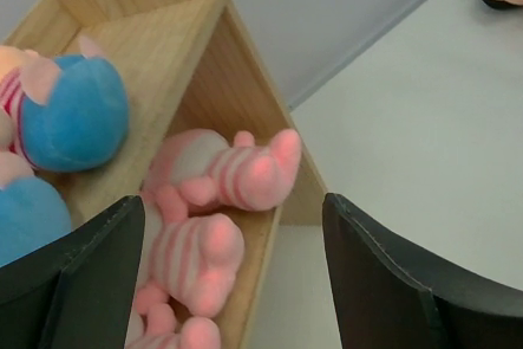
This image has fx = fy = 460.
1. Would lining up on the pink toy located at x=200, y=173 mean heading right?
no
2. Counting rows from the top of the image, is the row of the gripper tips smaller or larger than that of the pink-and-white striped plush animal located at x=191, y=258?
smaller
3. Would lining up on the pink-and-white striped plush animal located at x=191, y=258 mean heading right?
no
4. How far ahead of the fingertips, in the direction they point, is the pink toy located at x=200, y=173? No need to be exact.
22 cm
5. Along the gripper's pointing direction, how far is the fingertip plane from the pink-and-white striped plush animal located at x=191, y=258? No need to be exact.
12 cm
